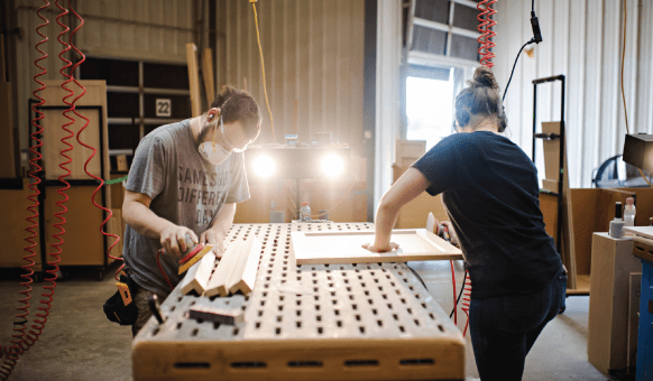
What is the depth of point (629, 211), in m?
2.635
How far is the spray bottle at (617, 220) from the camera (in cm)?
208.6
